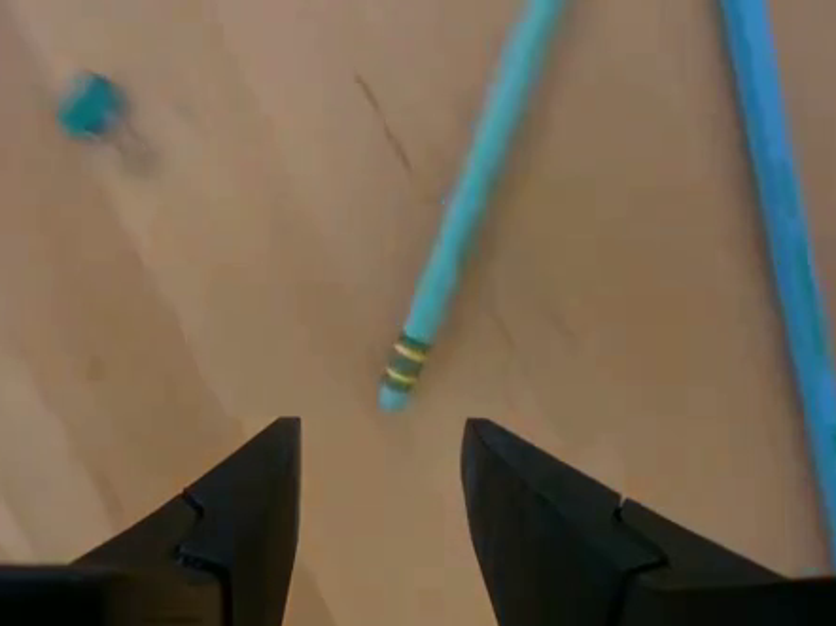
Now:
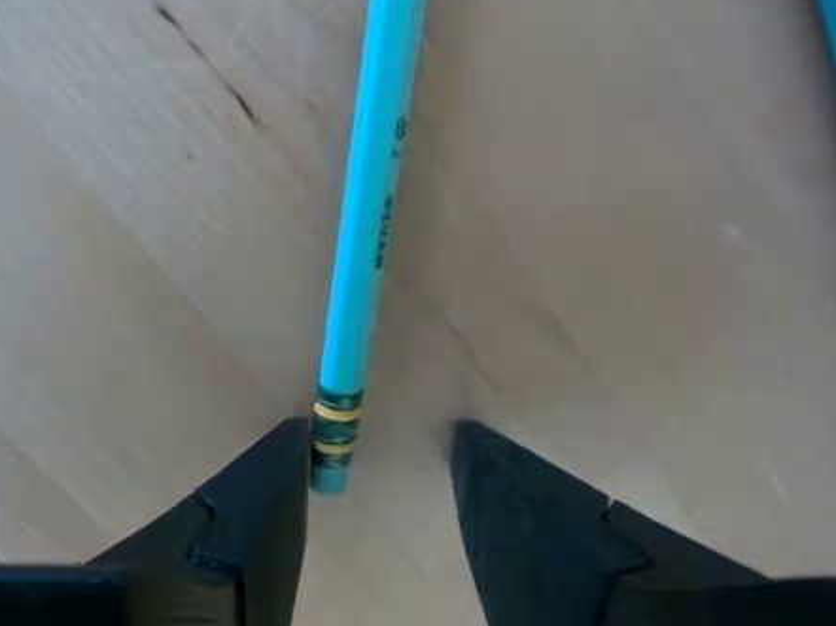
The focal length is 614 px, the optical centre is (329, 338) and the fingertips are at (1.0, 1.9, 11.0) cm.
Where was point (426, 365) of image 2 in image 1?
[475, 344]
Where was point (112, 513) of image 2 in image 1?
[241, 406]
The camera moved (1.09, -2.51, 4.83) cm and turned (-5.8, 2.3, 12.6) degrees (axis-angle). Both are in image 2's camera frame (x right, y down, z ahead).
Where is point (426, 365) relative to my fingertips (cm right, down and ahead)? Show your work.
Match in image 1: (475, 344)
Lens distortion: small
With the camera's turn undone = (475, 344) rotated by (5.8, -2.3, -12.6) degrees = (441, 253)
Shift in y = 253 - 365 = -112 px
Pixels from centre = 253 - 338 = -85 px
Depth = (focal length * move down - pixels from centre * move ahead) / shift = (614 * (-2.51) - (-85) * 4.83) / (-112) = (-1541.14 - (-410.55)) / (-112) = -1130.59 / (-112) = 10.1 cm
Right of the camera = (x - centre x) * depth / focal length = (426 - 329) * 10.1 / 614 = 1.6 cm
Down from the camera = (y - centre y) * depth / focal length = (365 - 338) * 10.1 / 614 = 0.4 cm
From the fingertips = (right, down, depth) - fingertips = (1.6, 0.4, 10.1) - (1.0, 1.9, 11.0) = (0.6, -1.5, -0.9) cm
Between the fingers? maybe
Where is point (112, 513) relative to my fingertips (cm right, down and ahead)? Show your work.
Match in image 1: (241, 406)
Lens distortion: small
With the camera's turn undone = (241, 406) rotated by (5.8, -2.3, -12.6) degrees = (227, 364)
Shift in y = 364 - 513 = -149 px
Pixels from centre = 364 - 338 = 26 px
Depth = (focal length * move down - pixels from centre * move ahead) / shift = (614 * (-2.51) - 26 * 4.83) / (-149) = (-1541.14 - 125.58) / (-149) = -1666.72 / (-149) = 11.2 cm
Right of the camera = (x - centre x) * depth / focal length = (112 - 329) * 11.2 / 614 = -4.0 cm
Down from the camera = (y - centre y) * depth / focal length = (513 - 338) * 11.2 / 614 = 3.2 cm
From the fingertips = (right, down, depth) - fingertips = (-4.0, 3.2, 11.2) - (1.0, 1.9, 11.0) = (-5.0, 1.3, 0.2) cm
Between the fingers? maybe
